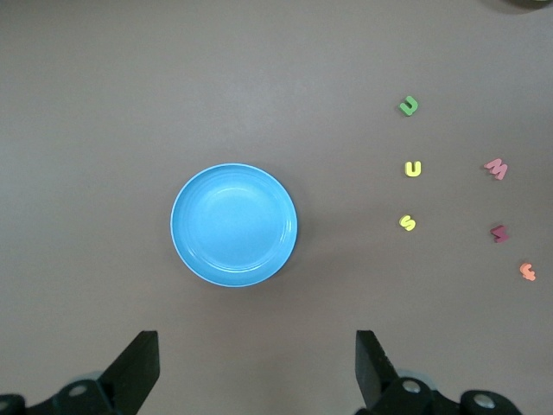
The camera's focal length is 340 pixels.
<question>Need to align with the blue plate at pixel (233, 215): what's my horizontal and vertical correction?
1) left 6 centimetres; down 2 centimetres 2) right 6 centimetres; up 2 centimetres 3) right 6 centimetres; down 2 centimetres 4) left 6 centimetres; up 2 centimetres</question>
<answer>4) left 6 centimetres; up 2 centimetres</answer>
<question>What is the forward (approach-axis) distance from the jaw tips to the blue plate?
1) 38 centimetres 2) 20 centimetres 3) 5 centimetres 4) 10 centimetres</question>
<answer>1) 38 centimetres</answer>
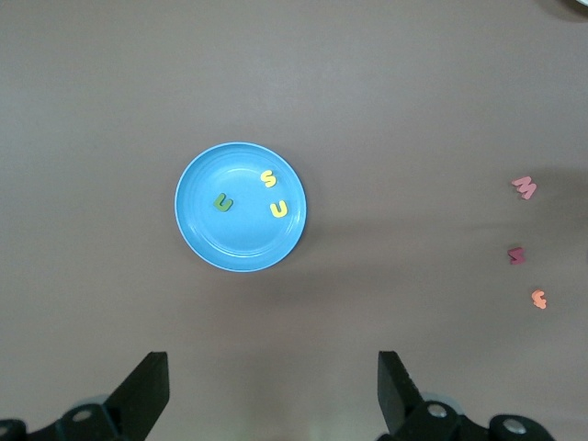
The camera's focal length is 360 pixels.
<question>Need to align with the blue plate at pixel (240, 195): what's my horizontal and vertical correction?
1) left 8 centimetres; up 7 centimetres 2) right 8 centimetres; down 7 centimetres 3) right 8 centimetres; up 7 centimetres 4) left 8 centimetres; down 7 centimetres</question>
<answer>1) left 8 centimetres; up 7 centimetres</answer>
<question>What is the forward (approach-axis) distance from the jaw tips to the blue plate?
1) 141 centimetres 2) 39 centimetres 3) 21 centimetres 4) 74 centimetres</question>
<answer>2) 39 centimetres</answer>
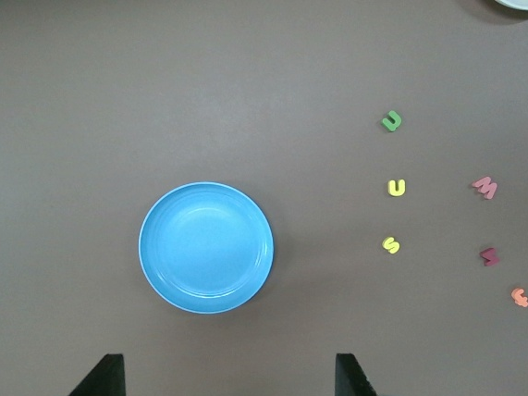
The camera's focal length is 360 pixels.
<question>Need to align with the blue plate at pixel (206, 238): what's my horizontal and vertical correction?
1) left 6 centimetres; up 1 centimetre 2) right 6 centimetres; up 1 centimetre</question>
<answer>1) left 6 centimetres; up 1 centimetre</answer>
<question>What is the forward (approach-axis) distance from the jaw tips to the blue plate?
1) 90 centimetres 2) 59 centimetres 3) 38 centimetres</question>
<answer>3) 38 centimetres</answer>
